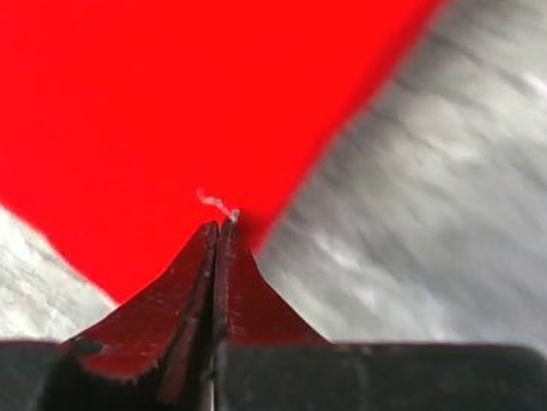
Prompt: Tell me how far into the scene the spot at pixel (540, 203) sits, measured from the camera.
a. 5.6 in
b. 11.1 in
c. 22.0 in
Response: a. 5.6 in

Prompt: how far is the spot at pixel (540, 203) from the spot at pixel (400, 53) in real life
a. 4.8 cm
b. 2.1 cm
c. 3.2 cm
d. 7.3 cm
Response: a. 4.8 cm

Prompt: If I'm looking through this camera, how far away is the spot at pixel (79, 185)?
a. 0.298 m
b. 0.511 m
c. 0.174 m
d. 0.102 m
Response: c. 0.174 m

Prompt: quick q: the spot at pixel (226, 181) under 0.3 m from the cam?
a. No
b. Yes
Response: b. Yes

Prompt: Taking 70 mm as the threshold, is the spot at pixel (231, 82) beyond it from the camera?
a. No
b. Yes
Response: b. Yes

